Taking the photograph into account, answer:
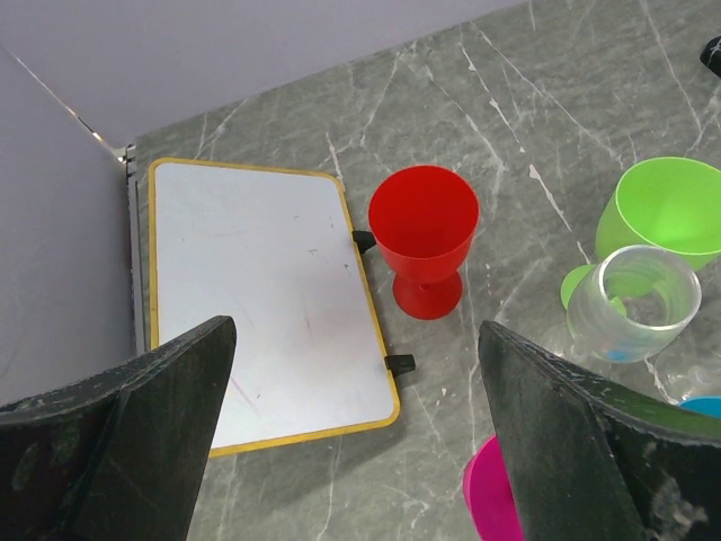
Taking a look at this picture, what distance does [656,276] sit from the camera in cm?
29.3

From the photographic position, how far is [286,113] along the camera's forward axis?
2.070 feet

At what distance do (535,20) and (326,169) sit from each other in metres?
0.375

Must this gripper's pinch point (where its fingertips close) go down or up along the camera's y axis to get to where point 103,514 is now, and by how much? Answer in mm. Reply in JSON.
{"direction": "down", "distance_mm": 23}

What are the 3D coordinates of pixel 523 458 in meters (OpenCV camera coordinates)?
(0.040, 0.045, 0.107)

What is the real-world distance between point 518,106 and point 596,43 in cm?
15.0

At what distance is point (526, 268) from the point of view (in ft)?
1.564

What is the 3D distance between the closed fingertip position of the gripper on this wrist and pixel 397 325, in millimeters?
331

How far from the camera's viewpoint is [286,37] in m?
0.597

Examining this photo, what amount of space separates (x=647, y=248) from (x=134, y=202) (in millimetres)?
618

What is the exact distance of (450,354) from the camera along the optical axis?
0.453 metres

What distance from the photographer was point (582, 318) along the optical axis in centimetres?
30.0

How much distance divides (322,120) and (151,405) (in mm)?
576

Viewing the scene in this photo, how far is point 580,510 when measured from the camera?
79mm

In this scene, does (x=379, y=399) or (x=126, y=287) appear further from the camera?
(x=126, y=287)

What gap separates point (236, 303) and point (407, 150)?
30.4cm

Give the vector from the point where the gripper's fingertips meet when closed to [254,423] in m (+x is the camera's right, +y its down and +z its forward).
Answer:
(-0.087, 0.103, 0.207)

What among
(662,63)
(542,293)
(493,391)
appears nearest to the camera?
(493,391)

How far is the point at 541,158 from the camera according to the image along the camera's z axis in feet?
1.741

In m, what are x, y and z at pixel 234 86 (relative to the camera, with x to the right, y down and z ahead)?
(-0.182, -0.273, 0.640)

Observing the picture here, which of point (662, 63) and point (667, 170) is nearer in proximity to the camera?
point (667, 170)

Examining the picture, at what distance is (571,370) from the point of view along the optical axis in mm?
99

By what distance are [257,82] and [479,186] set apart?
36.2 cm

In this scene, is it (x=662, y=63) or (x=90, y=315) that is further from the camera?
(x=662, y=63)

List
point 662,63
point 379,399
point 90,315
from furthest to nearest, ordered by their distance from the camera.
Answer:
point 662,63, point 90,315, point 379,399

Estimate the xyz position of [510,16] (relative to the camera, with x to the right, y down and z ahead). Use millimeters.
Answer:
(221, -375, 636)

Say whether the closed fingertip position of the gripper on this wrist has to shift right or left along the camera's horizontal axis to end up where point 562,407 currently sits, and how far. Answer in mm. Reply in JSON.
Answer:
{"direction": "right", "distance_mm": 39}
